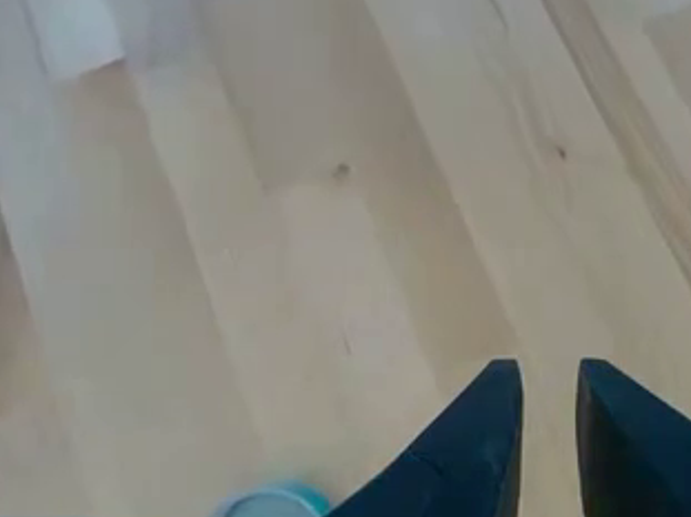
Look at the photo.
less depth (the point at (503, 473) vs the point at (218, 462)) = point at (503, 473)
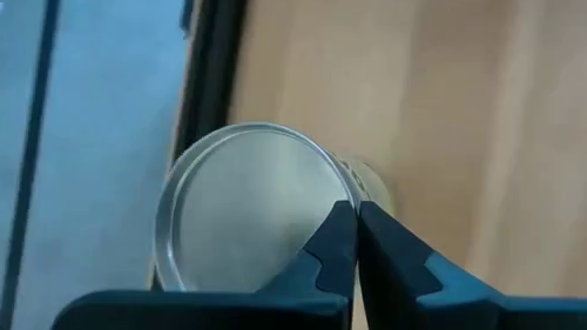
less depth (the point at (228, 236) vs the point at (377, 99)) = point at (228, 236)
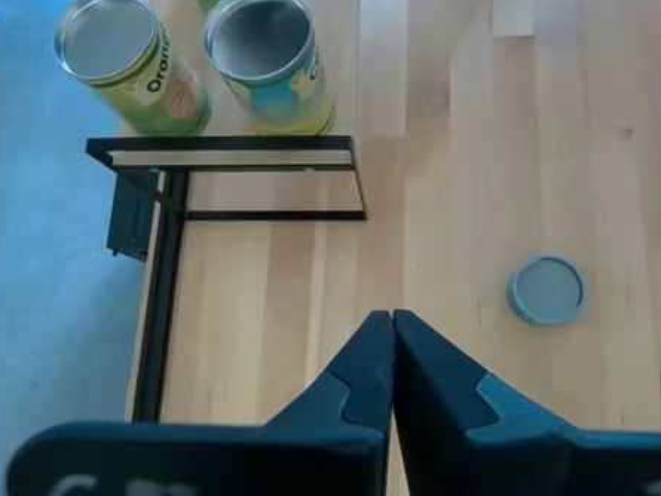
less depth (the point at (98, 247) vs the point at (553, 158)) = point at (553, 158)
